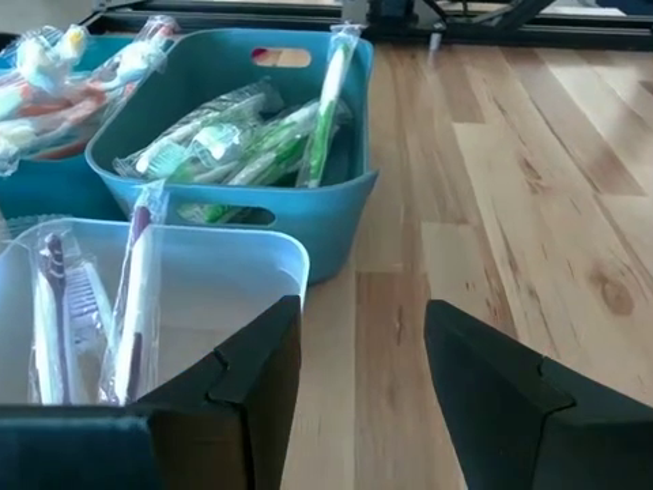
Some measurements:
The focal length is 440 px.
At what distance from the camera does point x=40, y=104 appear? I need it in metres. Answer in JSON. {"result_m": 0.263}
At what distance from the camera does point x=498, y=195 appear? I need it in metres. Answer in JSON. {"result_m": 0.332}
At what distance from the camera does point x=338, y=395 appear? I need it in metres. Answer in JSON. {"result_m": 0.212}
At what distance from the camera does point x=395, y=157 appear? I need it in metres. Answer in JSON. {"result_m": 0.368}
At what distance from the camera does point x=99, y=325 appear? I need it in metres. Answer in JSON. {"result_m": 0.182}
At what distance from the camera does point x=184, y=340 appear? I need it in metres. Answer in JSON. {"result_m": 0.231}
